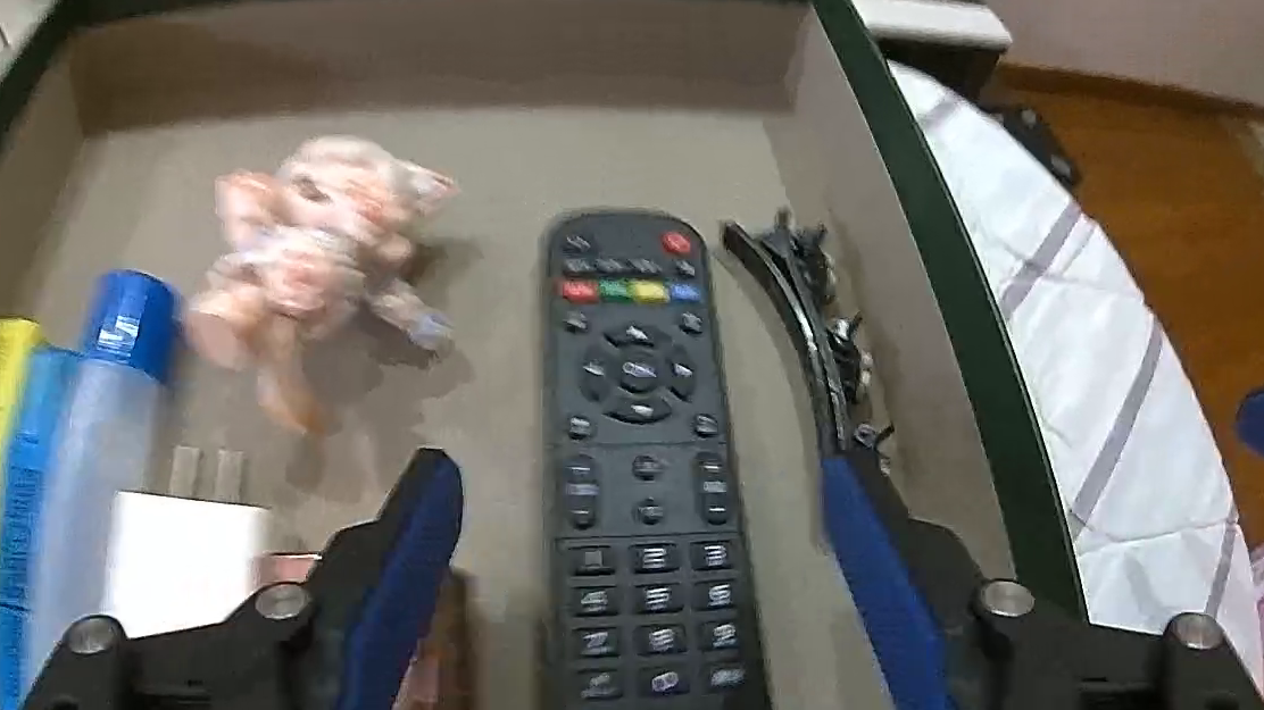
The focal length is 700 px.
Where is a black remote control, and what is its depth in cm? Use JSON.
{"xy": [663, 708], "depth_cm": 12.0}
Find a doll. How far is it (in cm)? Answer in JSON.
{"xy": [322, 236], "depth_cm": 13.4}
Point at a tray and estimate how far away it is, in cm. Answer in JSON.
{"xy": [707, 88], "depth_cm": 24.2}
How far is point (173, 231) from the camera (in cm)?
18.8
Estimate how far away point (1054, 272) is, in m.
0.23
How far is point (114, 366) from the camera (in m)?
0.14
